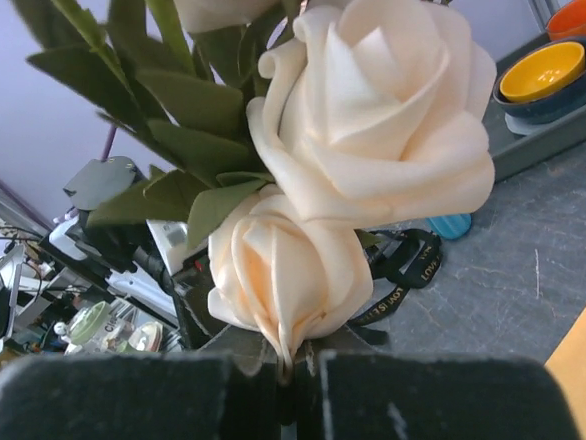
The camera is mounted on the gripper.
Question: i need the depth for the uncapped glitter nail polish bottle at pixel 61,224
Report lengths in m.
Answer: There isn't an uncapped glitter nail polish bottle in this view.

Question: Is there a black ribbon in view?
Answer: Yes

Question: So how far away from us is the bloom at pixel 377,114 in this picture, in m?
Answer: I'd say 0.082m.

